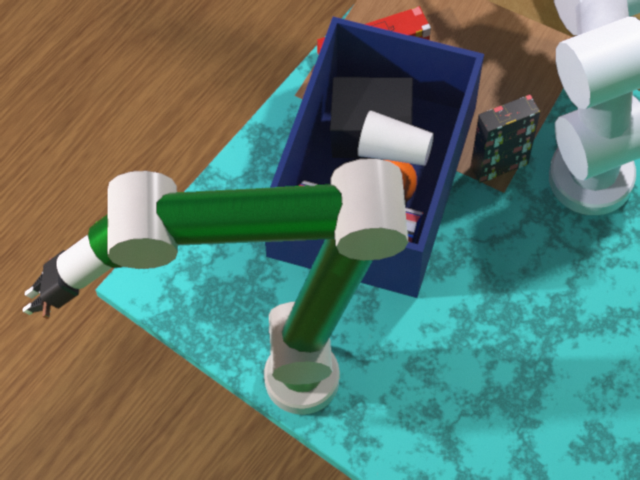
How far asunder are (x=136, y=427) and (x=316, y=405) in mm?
946

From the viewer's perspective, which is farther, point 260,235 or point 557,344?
point 557,344

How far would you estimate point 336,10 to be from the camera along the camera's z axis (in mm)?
3730

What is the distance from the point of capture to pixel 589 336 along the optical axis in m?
2.477

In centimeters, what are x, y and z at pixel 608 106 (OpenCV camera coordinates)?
(44.6, -20.6, 237.4)

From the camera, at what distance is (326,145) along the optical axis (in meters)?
2.638

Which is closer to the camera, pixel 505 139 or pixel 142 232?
pixel 142 232

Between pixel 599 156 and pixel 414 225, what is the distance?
0.312m

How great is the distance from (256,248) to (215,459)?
80.5 centimetres

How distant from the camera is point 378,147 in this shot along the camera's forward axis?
2.441 m

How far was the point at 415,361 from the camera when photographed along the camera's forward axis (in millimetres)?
2460

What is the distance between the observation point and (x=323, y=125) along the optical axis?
2656 millimetres

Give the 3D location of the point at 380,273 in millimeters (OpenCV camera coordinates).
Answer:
(97, 54, 2468)

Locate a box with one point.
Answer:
(504,138)

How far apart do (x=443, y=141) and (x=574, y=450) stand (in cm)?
58.6

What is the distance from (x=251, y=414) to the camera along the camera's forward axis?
3259 mm

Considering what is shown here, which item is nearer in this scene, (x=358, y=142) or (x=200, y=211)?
(x=200, y=211)

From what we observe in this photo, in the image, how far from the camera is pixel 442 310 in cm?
250.0
